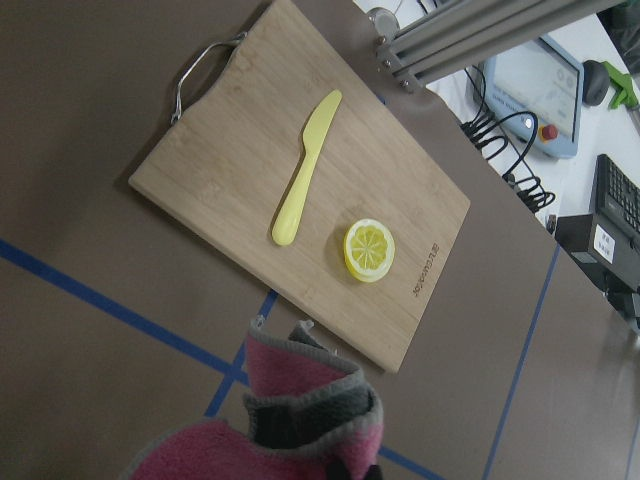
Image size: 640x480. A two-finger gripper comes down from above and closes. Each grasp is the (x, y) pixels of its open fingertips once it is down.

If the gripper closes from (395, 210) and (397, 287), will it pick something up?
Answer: No

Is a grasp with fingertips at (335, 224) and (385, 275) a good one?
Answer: Yes

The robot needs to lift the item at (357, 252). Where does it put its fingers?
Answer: [[358, 209], [363, 292]]

